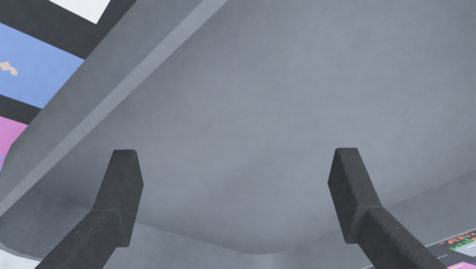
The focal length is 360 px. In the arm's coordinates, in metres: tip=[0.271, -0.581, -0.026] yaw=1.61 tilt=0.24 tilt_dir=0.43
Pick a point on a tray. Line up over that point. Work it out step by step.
Tray: pixel (256, 130)
Where the gripper would land: (230, 124)
Gap right in the image ~ 0.013 m
Gap up in the image ~ -0.007 m
Image right, in the arm's axes = (cos(yaw), sin(yaw)) = (cos(1.61), sin(1.61)) = (-0.039, 0.999)
Image up, in the arm's axes = (-sin(yaw), cos(yaw)) = (-0.999, -0.039)
Move = gap right * image right + gap up * image up = 0.013 * (-0.039, 0.999) + (-0.007) * (-0.999, -0.039) = (0.006, 0.013) m
Target = tip + move = (0.271, -0.581) + (0.006, 0.013) = (0.277, -0.568) m
Distance to move = sqrt(0.006**2 + 0.013**2) = 0.014 m
Lined up before the move (within 0.02 m)? 0.014 < 0.02, so yes
